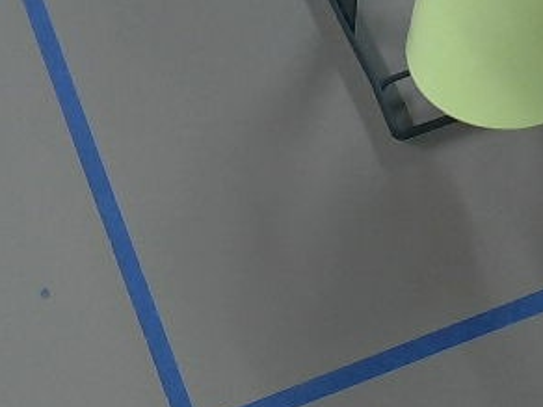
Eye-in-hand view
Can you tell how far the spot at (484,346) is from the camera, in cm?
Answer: The depth is 41 cm.
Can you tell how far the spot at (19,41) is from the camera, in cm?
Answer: The depth is 45 cm.
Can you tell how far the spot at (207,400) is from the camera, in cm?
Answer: The depth is 41 cm.
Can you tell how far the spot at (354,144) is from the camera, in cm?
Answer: The depth is 43 cm.
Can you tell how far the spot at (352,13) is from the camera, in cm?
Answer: The depth is 43 cm.
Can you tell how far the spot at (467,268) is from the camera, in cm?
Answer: The depth is 42 cm.
